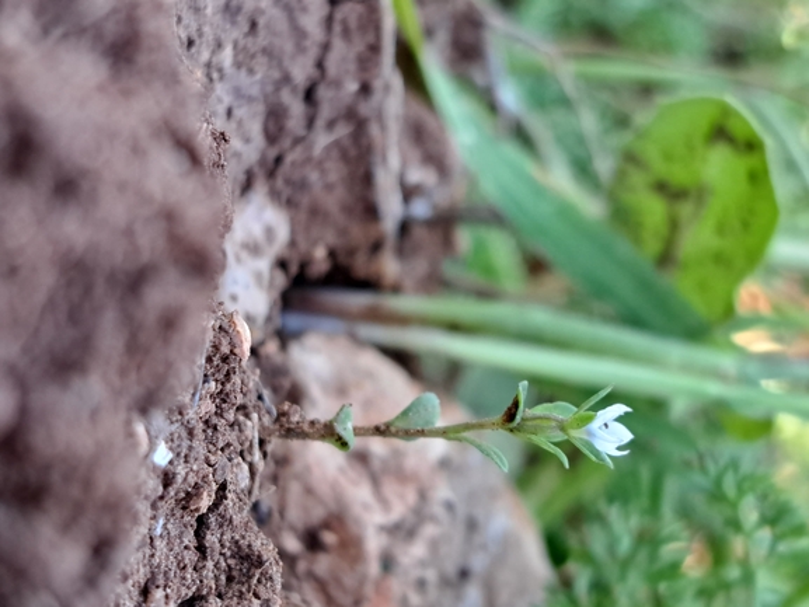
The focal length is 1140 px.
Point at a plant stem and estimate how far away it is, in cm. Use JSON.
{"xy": [393, 431], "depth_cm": 10.5}
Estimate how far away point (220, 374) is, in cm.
9.9
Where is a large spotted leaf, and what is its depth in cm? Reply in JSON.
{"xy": [698, 199], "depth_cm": 18.8}
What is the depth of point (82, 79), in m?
0.078
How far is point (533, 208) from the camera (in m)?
0.185
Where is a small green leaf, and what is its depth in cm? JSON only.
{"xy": [485, 450], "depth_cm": 9.9}
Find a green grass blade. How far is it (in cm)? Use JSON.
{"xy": [560, 220], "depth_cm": 18.6}
